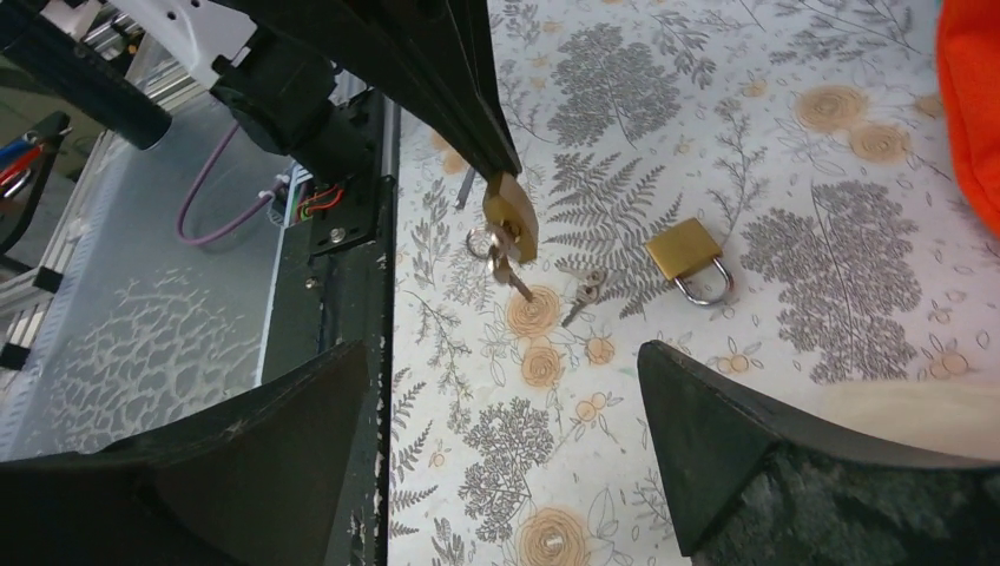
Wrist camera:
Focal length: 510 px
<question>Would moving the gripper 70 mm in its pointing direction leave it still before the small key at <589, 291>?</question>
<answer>Yes.</answer>
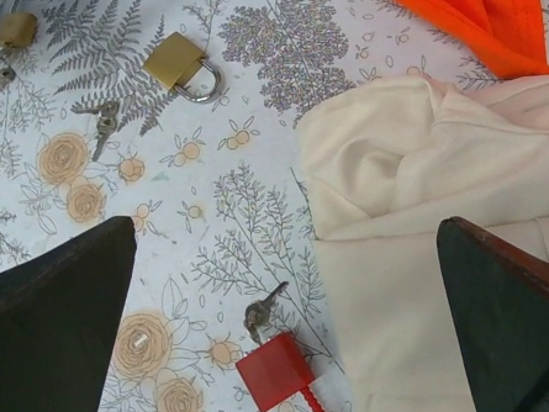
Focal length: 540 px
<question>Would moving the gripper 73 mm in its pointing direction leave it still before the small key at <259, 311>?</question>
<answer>No.</answer>
